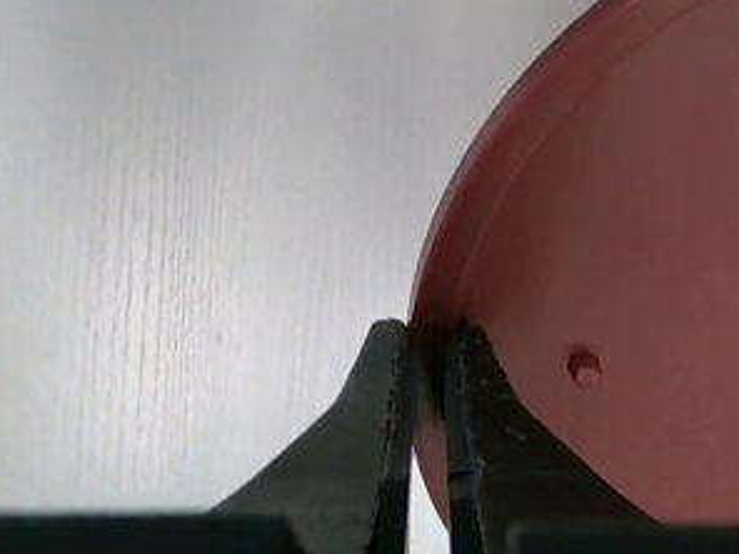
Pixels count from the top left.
The camera sees pixel (73, 447) at a depth of thirty-seven centimetres.
In camera coordinates, pixel (111, 393) has a depth of thirty-seven centimetres.
Depth comparison of pixel (188, 507) and pixel (508, 435): the farther is pixel (188, 507).
The segment joining pixel (188, 507) and pixel (111, 393) has a length of five centimetres.
Between pixel (730, 512) and pixel (640, 103), the object deeper in the scene is pixel (730, 512).
The distance from the camera to pixel (430, 160) is thirty-six centimetres.
From pixel (73, 447) to pixel (730, 512) it is twenty-seven centimetres.
